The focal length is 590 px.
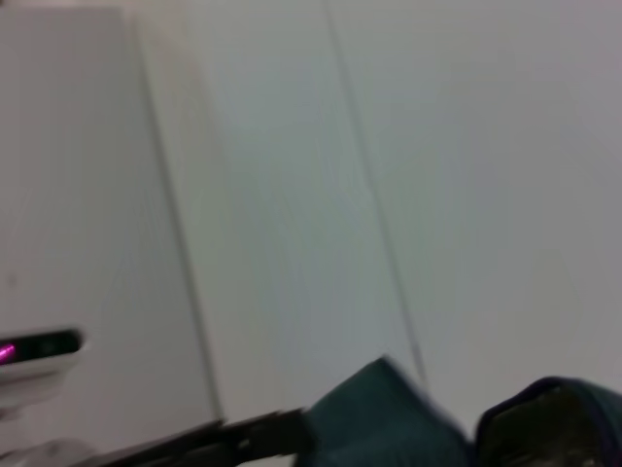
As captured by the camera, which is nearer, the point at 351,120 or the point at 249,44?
the point at 351,120

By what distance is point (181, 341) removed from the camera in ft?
4.374

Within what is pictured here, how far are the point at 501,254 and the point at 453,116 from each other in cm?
14.1

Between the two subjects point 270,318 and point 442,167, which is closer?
point 442,167

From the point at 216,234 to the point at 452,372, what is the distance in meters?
0.660

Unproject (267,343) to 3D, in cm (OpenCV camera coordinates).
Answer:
(-9.0, 19.6, 106.6)

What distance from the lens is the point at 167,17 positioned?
3.821 feet

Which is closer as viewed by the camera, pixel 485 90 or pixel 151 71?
pixel 485 90

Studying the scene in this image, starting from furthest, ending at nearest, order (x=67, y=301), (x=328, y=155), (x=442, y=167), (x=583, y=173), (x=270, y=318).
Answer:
(x=67, y=301) → (x=270, y=318) → (x=328, y=155) → (x=442, y=167) → (x=583, y=173)

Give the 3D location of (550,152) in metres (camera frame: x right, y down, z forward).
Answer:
(0.194, -0.069, 0.493)

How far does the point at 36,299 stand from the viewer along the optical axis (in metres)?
1.238

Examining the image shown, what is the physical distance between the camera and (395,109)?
64.2cm

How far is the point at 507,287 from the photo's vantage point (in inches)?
22.03

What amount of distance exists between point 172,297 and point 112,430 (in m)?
0.305

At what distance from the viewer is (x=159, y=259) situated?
1339 mm

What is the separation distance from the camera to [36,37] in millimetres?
1299

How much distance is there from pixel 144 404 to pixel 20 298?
34.1 cm

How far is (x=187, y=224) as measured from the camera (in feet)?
4.381

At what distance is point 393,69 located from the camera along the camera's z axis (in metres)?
0.632

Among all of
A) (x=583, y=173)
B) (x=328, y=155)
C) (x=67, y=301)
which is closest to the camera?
(x=583, y=173)

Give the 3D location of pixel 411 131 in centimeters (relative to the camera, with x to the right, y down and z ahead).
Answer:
(10.0, -11.1, 62.8)

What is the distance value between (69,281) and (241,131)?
1.849 ft

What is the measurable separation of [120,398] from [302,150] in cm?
76.8
